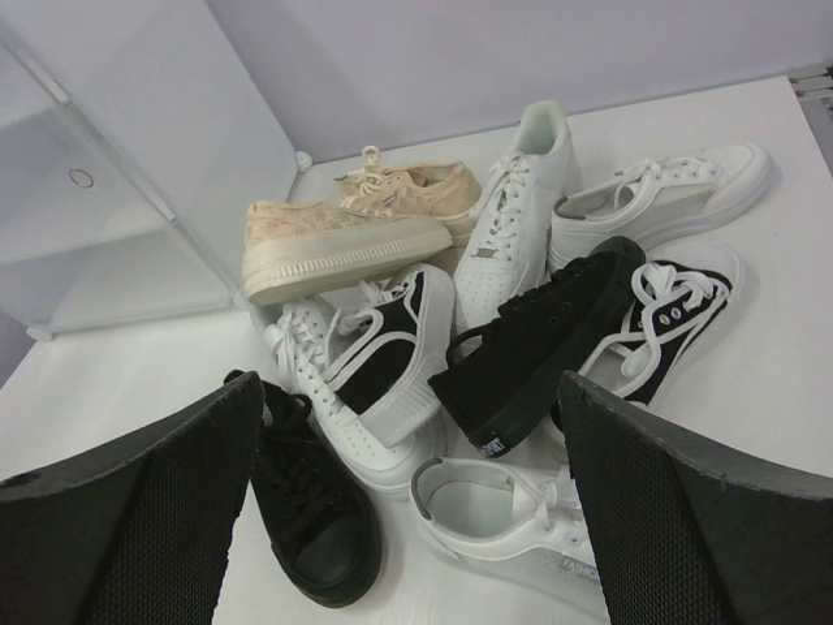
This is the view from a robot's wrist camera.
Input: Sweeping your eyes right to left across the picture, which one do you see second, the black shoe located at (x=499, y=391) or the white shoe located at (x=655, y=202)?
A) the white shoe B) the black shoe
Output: B)
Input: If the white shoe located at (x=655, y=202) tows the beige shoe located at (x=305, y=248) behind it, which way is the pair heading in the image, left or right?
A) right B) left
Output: A)
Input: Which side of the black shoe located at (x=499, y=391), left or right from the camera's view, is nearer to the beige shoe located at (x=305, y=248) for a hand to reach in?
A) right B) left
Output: B)
